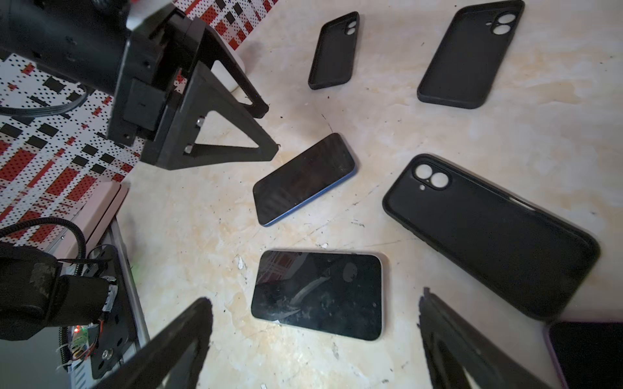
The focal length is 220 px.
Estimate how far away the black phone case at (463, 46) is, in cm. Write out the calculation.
Actual size ≈ 8.1 cm
Opposite edges: (443, 37), (500, 64)
Size in the image = √((500 - 443)² + (64 - 37)²) = 63 px
Distance from the camera = focal length · actual size / size in the image = 220 · 8.1 / 63 = 28.3 cm
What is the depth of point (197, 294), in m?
0.29
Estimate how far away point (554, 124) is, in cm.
20.7
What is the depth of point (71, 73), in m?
0.12
